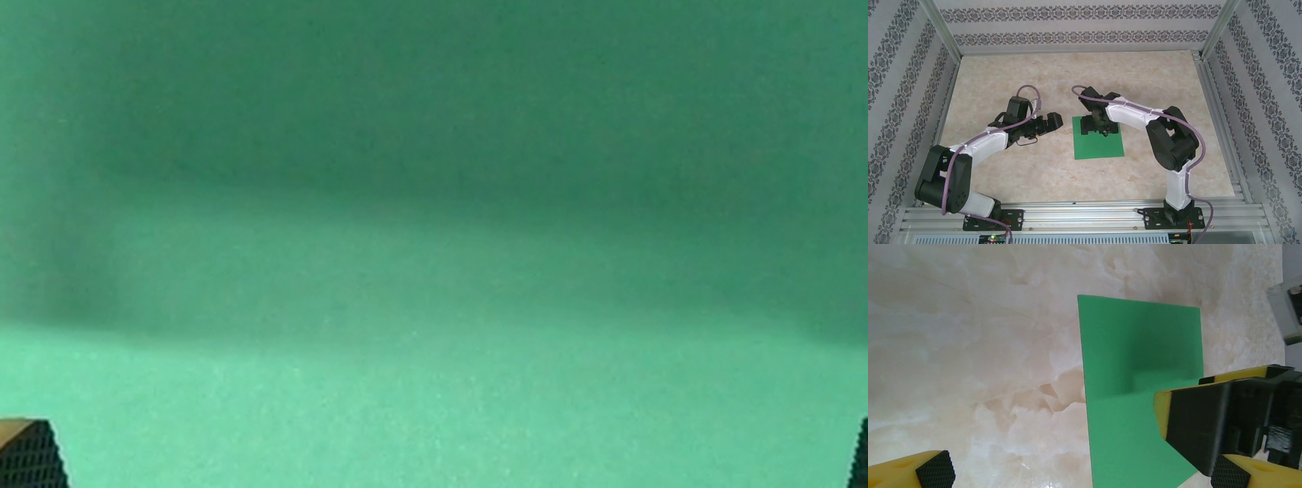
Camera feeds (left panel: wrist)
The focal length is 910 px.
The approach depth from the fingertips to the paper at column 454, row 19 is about 2.7 cm.
